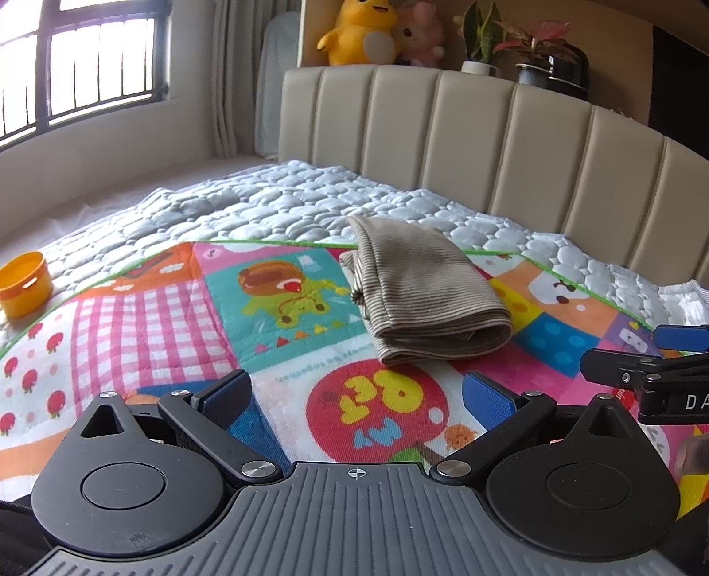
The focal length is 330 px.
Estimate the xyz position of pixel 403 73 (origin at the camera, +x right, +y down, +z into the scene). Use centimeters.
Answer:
(12.5, -56.7, 71.6)

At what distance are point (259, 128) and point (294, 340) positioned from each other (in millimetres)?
1605

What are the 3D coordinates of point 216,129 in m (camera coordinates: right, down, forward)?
(-0.742, -0.877, 1.513)

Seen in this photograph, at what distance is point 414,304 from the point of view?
0.334 meters

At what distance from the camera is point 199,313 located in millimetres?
369

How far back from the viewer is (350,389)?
0.302 m

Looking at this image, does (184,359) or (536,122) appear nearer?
(184,359)

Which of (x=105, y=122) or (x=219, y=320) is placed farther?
(x=105, y=122)

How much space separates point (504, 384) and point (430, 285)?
0.446ft

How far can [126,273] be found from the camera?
16.38 inches

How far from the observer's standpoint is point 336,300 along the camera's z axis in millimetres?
414

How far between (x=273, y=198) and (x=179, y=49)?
131.0 cm

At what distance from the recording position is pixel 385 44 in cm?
91.2

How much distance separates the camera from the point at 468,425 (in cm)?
27.5

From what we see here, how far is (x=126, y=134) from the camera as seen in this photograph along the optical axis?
1173mm

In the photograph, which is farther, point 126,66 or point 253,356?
point 126,66

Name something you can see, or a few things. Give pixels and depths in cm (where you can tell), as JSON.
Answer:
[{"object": "brown striped garment", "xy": [421, 292], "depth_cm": 34.8}, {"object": "grey quilted cover", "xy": [265, 208], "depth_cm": 65.7}, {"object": "colourful cartoon play mat", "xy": [177, 319], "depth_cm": 34.7}, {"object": "beige padded headboard", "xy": [487, 146], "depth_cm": 67.0}, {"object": "orange plastic cup", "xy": [24, 283]}]

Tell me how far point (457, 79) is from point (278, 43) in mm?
1198
